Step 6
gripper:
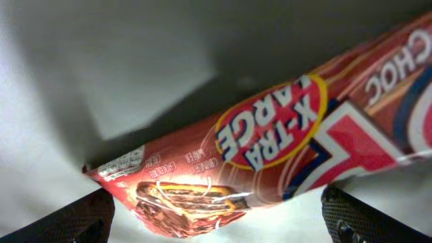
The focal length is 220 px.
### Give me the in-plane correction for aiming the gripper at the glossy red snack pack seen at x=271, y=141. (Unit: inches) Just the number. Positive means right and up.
0.7, 1.5

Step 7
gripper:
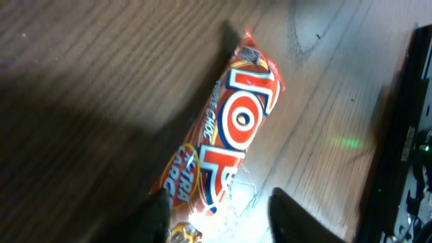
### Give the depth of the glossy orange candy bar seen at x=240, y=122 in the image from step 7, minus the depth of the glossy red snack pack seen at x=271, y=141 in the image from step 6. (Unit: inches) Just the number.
1.9

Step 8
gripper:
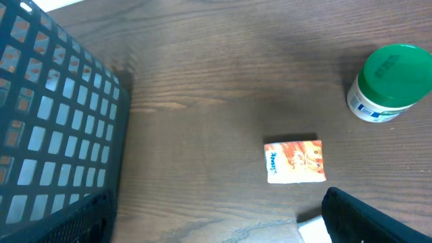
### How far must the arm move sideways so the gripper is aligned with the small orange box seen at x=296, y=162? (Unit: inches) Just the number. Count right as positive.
3.9

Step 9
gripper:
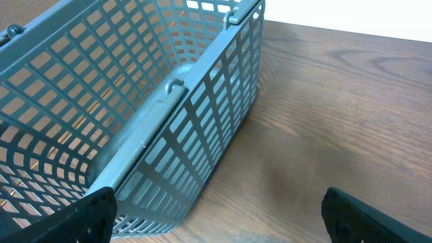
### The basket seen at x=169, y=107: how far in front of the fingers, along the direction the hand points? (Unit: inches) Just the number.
3.2

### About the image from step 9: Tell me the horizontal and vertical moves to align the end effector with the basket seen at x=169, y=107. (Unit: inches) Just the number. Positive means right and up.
-1.4, 0.4

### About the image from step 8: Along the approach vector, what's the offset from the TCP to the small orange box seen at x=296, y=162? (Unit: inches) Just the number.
6.2

